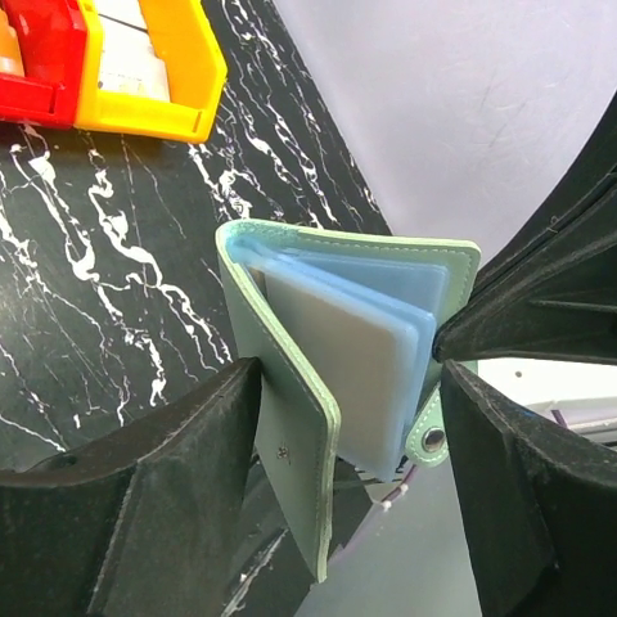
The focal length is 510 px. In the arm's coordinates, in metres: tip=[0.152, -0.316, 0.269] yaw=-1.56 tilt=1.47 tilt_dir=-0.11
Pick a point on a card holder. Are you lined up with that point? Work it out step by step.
Card holder: at (323, 302)
Where the gripper would land if lowered straight down: (7, 484)
Offset right in the image: about -0.017 m, after correcting for the viewing angle (in raw pixels, the point is right of the landing spot)
Offset up in the image: about 0.015 m
Image right, in the arm's axes = (cos(yaw), sin(yaw)) = (cos(-1.56), sin(-1.56)) = (0.011, -1.000)
Image up, in the arm's axes = (-sin(yaw), cos(yaw)) = (1.000, 0.011)
Move = offset right * image right + offset up * image up = -0.017 * (0.011, -1.000) + 0.015 * (1.000, 0.011) = (0.015, 0.017) m
New position = tip + move = (0.152, -0.316) + (0.015, 0.017) = (0.167, -0.299) m
Distance to move = sqrt(0.015^2 + 0.017^2) = 0.023 m
Lined up (within 0.02 m)? 0.023 >= 0.02, so no
